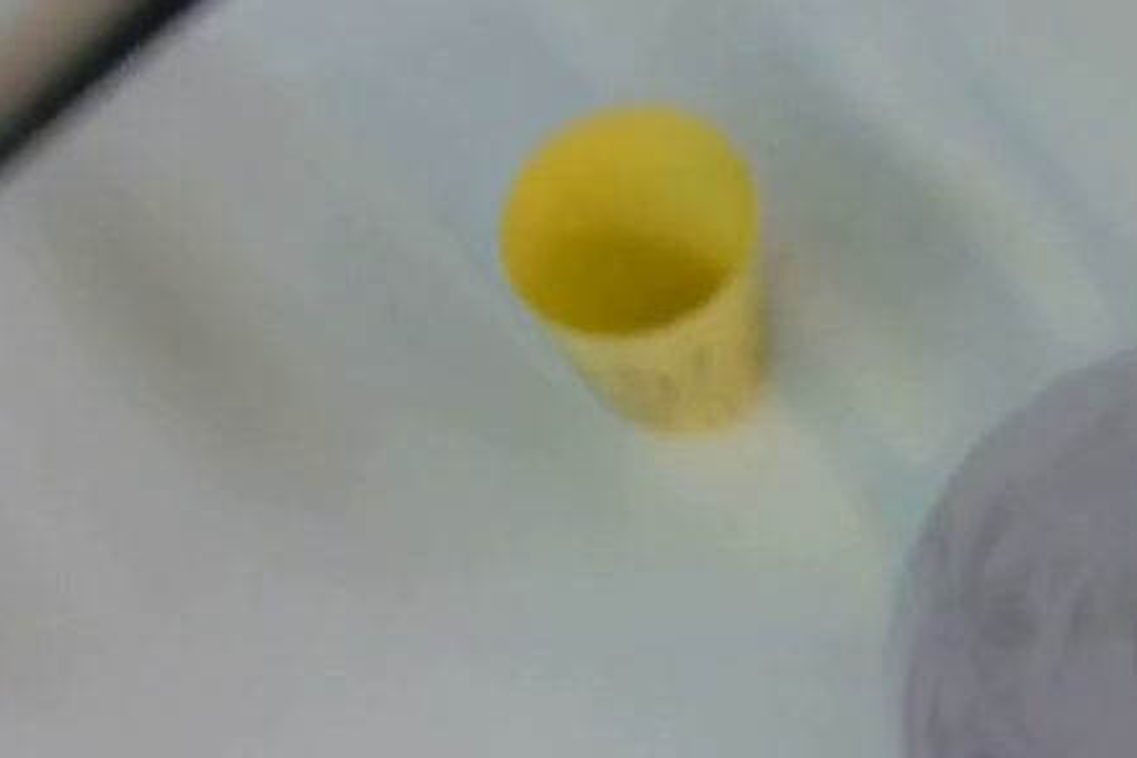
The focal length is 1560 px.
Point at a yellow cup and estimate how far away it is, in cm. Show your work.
Location: (630, 223)
Edge pixels: (622, 110), (640, 421)
Apparent size = √((640 - 622)² + (421 - 110)²) = 312 px
Actual size ≈ 9.8 cm
Depth = focal length · actual size / apparent size = 1560 · 9.8 / 312 = 49.0 cm
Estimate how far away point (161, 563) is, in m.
0.529
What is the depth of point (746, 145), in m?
0.570
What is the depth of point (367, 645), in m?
0.506
